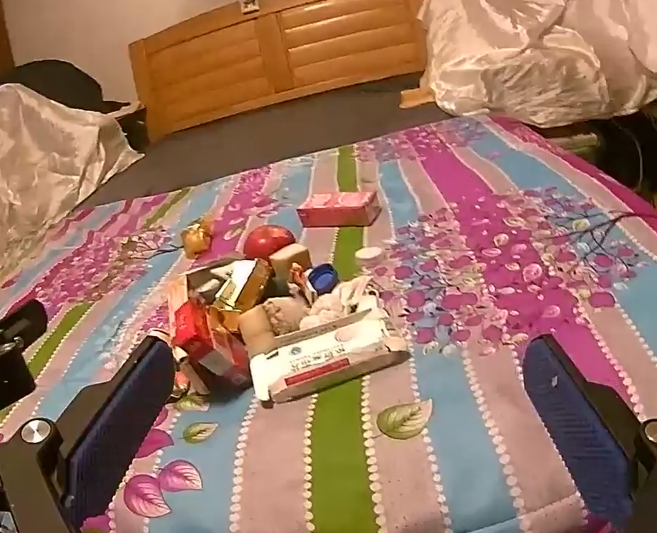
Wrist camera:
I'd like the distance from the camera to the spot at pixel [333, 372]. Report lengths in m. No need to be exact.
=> approximately 0.39 m
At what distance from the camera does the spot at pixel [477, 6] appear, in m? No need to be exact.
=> approximately 1.32 m
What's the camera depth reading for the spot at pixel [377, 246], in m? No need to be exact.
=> approximately 0.61 m
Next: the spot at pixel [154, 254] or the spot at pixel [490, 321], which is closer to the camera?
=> the spot at pixel [490, 321]
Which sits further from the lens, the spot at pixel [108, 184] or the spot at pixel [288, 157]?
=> the spot at pixel [108, 184]
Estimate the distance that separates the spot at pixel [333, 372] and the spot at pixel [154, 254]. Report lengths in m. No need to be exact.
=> approximately 0.53 m
